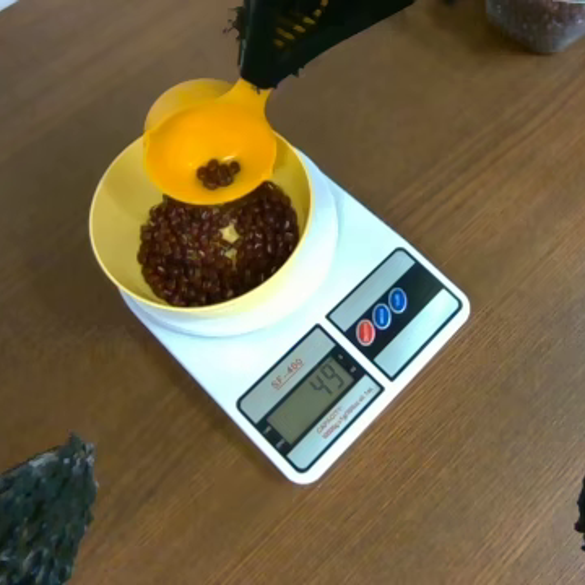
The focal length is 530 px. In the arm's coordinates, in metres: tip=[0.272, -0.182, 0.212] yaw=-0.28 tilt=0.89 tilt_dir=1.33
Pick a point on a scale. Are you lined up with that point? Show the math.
Scale: pixel (382, 325)
Where the gripper would land if it went straight down: (360, 517)
Error right in the image: about 0.014 m
Error up in the image: about 0.107 m
Image right, in the arm's axes = (cos(yaw), sin(yaw)) = (cos(-0.28), sin(-0.28)) = (0.961, -0.276)
Image up, in the arm's axes = (-sin(yaw), cos(yaw)) = (0.276, 0.961)
Move = error right * image right + error up * image up = 0.014 * (0.961, -0.276) + 0.107 * (0.276, 0.961) = (0.043, 0.099) m
Goal = tip + move = (0.272, -0.182) + (0.043, 0.099) = (0.315, -0.083) m
Length of the move = sqrt(0.043^2 + 0.099^2) = 0.108 m
Lined up (within 0.02 m)? 0.108 >= 0.02, so no
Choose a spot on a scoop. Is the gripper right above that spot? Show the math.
Scoop: pixel (210, 145)
Where the gripper would land if it went straight down: (360, 517)
Error right in the image: about -0.072 m
Error up in the image: about 0.166 m
Image right, in the arm's axes = (cos(yaw), sin(yaw)) = (cos(-0.28), sin(-0.28)) = (0.961, -0.276)
Image up, in the arm's axes = (-sin(yaw), cos(yaw)) = (0.276, 0.961)
Move = error right * image right + error up * image up = -0.072 * (0.961, -0.276) + 0.166 * (0.276, 0.961) = (-0.023, 0.179) m
Goal = tip + move = (0.272, -0.182) + (-0.023, 0.179) = (0.249, -0.003) m
Length of the move = sqrt((-0.023)^2 + 0.179^2) = 0.180 m
Lined up (within 0.02 m)? 0.180 >= 0.02, so no
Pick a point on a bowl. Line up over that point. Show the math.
Bowl: pixel (116, 205)
Where the gripper would land if it went straight down: (360, 517)
Error right in the image: about -0.136 m
Error up in the image: about 0.160 m
Image right, in the arm's axes = (cos(yaw), sin(yaw)) = (cos(-0.28), sin(-0.28)) = (0.961, -0.276)
Image up, in the arm's axes = (-sin(yaw), cos(yaw)) = (0.276, 0.961)
Move = error right * image right + error up * image up = -0.136 * (0.961, -0.276) + 0.160 * (0.276, 0.961) = (-0.087, 0.191) m
Goal = tip + move = (0.272, -0.182) + (-0.087, 0.191) = (0.185, 0.009) m
Length of the move = sqrt((-0.087)^2 + 0.191^2) = 0.210 m
Already lined up (within 0.02 m)? 0.210 >= 0.02, so no
